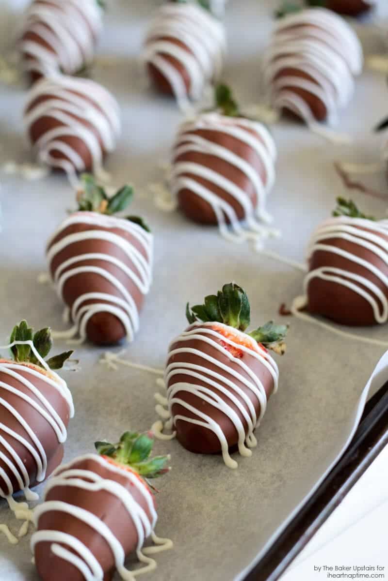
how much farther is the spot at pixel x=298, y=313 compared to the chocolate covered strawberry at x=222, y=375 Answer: The spot at pixel x=298, y=313 is farther by 6.0 cm.
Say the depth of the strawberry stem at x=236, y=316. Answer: Roughly 37.6 cm.
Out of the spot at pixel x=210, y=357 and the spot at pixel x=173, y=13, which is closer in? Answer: The spot at pixel x=210, y=357 sits closer.
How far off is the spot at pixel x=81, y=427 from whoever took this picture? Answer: That's 38.6 cm.
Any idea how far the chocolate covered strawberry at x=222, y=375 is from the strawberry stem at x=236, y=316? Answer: Best guess: 2.1 cm.
